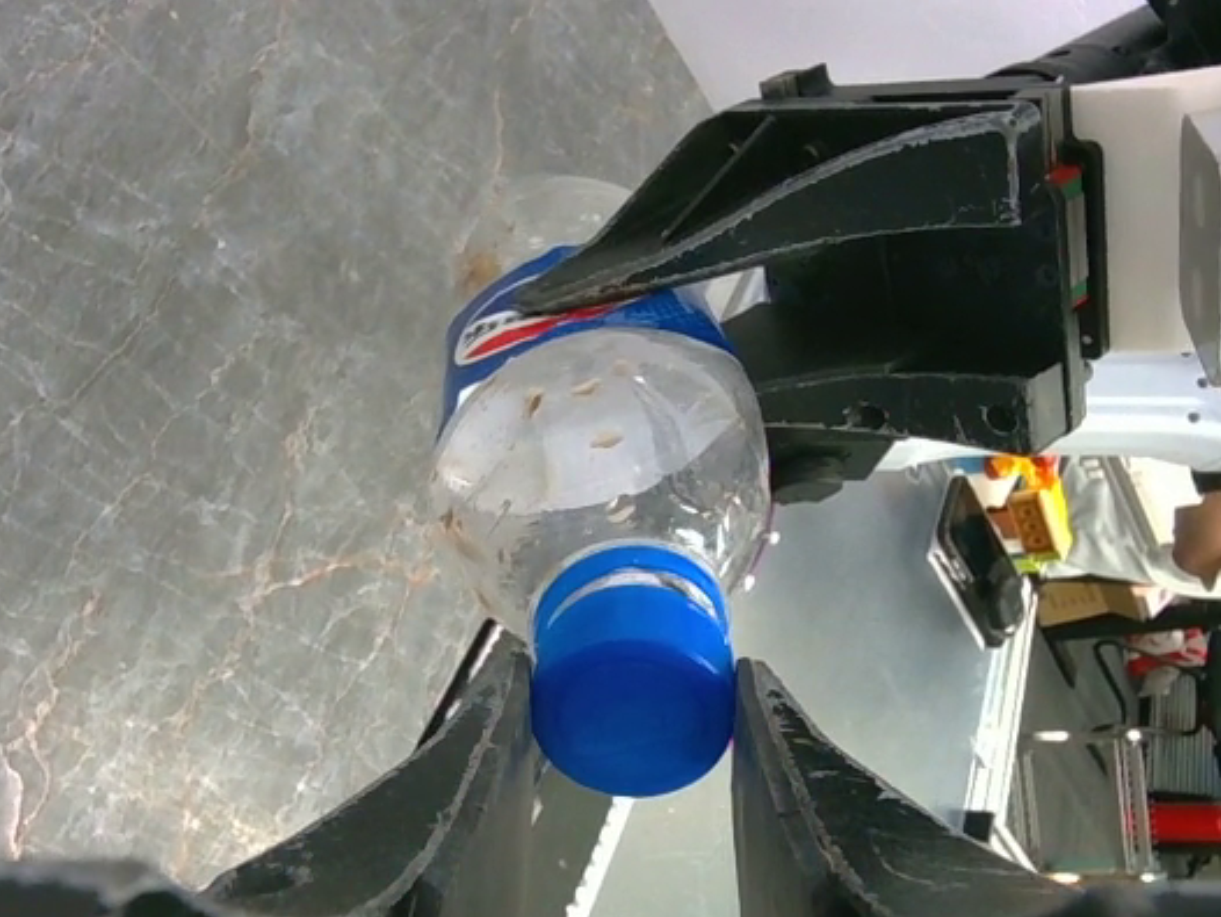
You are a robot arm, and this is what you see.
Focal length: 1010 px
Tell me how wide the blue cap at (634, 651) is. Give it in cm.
2.7

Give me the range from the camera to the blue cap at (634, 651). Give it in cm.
13.4

